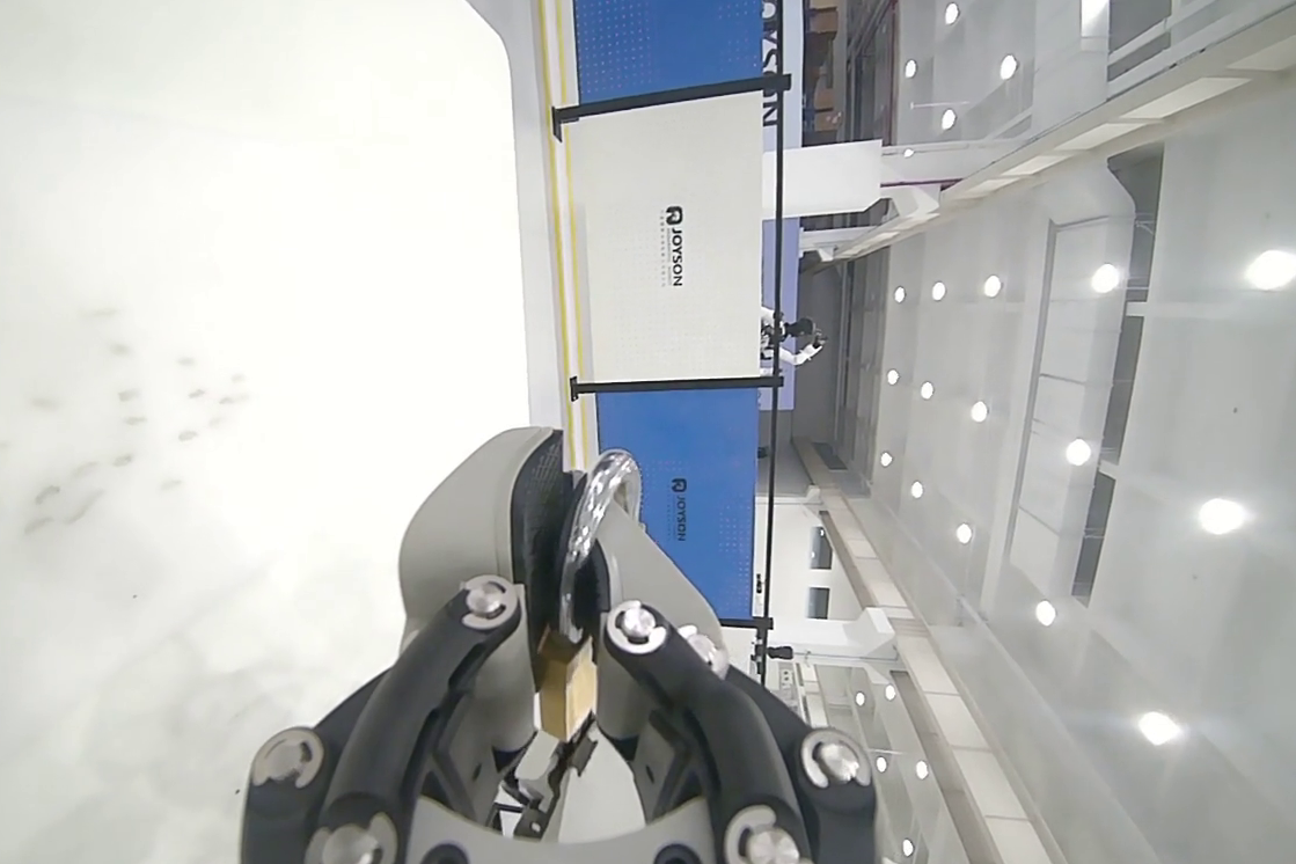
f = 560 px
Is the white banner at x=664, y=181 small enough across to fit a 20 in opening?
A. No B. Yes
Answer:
A
